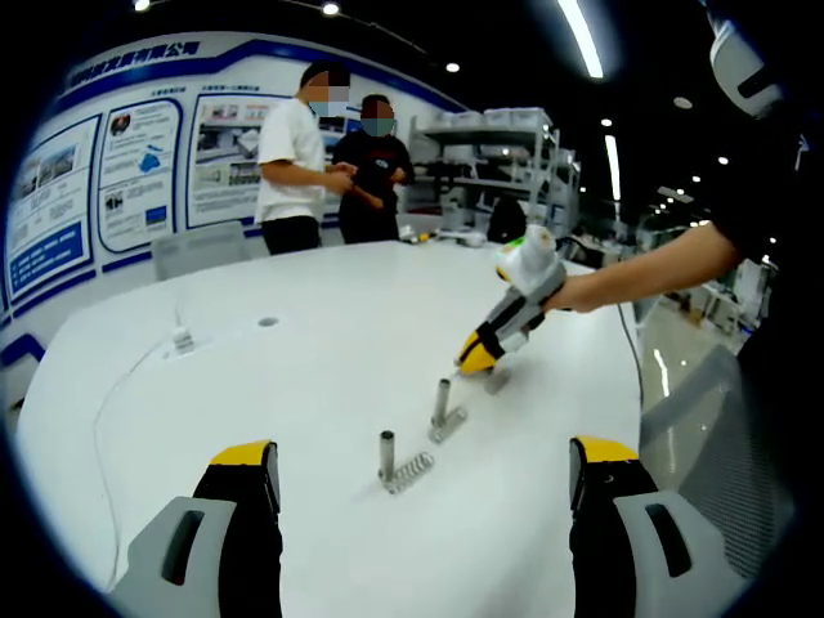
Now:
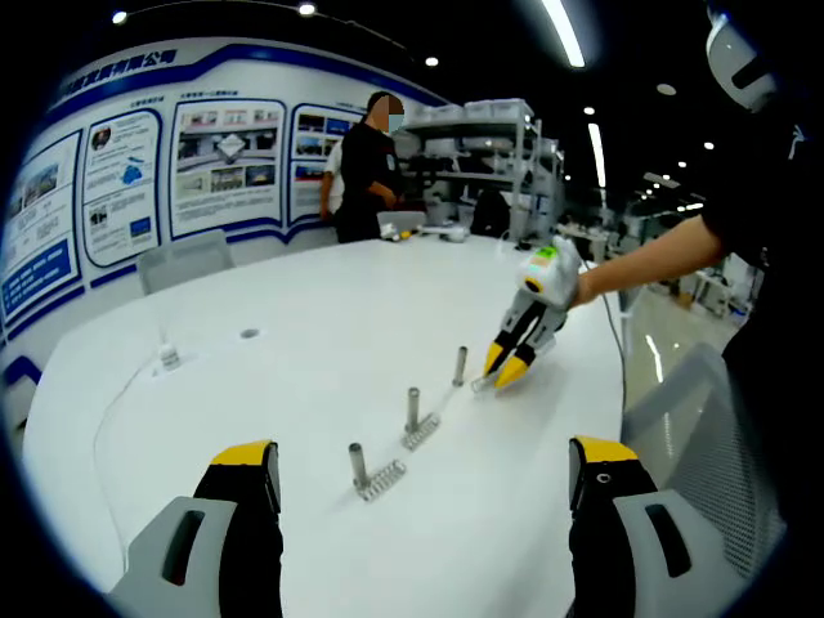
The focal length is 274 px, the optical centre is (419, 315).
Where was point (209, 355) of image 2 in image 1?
[224, 341]
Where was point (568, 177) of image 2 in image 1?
[583, 188]
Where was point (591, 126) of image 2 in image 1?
[608, 138]
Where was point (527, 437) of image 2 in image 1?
[551, 435]
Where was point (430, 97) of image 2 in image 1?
[450, 103]
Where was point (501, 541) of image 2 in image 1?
[528, 537]
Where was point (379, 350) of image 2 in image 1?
[401, 345]
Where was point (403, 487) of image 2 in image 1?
[429, 481]
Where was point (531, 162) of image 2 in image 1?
[548, 172]
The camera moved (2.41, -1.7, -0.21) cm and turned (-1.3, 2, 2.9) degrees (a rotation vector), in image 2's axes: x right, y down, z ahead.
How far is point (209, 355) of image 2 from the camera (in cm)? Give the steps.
Same point in image 1: (224, 341)
Lens distortion: too large to triangulate
Estimated depth ≈ 36.7 cm
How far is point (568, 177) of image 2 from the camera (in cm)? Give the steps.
Same point in image 1: (583, 188)
Lens distortion: too large to triangulate
Estimated depth ≈ 418.5 cm
